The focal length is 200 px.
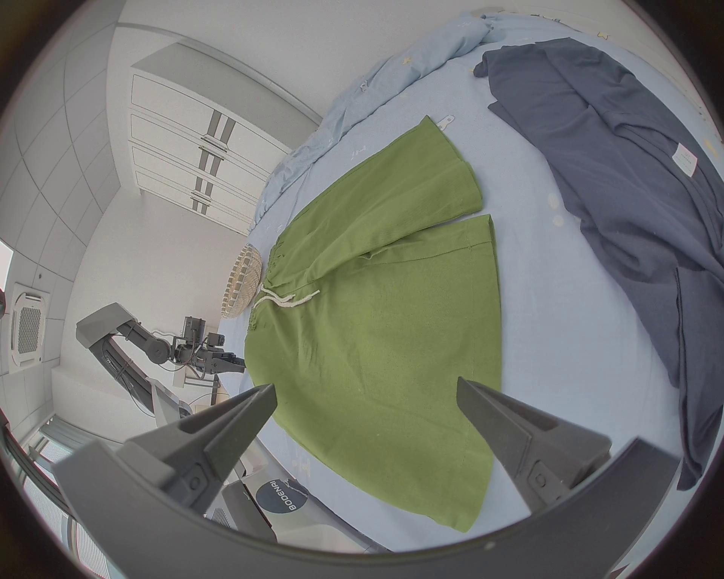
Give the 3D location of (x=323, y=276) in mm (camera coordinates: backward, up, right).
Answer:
(-288, 20, -56)

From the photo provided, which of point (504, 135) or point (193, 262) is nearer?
point (504, 135)

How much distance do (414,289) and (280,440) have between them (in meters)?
0.338

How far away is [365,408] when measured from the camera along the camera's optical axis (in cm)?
17.7

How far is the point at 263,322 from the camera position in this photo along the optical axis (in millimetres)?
388

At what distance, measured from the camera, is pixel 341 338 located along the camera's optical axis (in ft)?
0.778

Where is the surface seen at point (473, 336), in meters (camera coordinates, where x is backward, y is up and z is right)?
(-0.138, -0.037, 0.088)

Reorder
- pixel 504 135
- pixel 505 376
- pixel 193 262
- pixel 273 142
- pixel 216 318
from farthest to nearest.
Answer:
pixel 216 318 → pixel 193 262 → pixel 273 142 → pixel 504 135 → pixel 505 376

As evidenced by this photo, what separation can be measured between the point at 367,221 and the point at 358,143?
1.240 ft

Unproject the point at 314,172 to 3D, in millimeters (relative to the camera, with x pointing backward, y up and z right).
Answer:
(-615, 412, -163)

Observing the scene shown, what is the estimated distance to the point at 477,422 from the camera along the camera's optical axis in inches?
2.57

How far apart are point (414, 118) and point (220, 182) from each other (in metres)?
1.903

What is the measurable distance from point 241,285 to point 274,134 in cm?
123.5

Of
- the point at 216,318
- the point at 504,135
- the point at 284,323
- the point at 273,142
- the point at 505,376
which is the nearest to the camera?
the point at 505,376

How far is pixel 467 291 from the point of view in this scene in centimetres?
15.2

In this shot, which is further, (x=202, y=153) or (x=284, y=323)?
(x=202, y=153)

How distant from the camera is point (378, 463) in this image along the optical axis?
0.443 feet

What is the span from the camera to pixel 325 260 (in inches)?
10.67

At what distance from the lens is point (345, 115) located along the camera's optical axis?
0.518m

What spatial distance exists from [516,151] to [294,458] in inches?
20.01

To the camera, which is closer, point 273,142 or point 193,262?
point 273,142

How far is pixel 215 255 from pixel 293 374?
2.732 meters

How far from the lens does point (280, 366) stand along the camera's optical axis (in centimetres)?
29.3
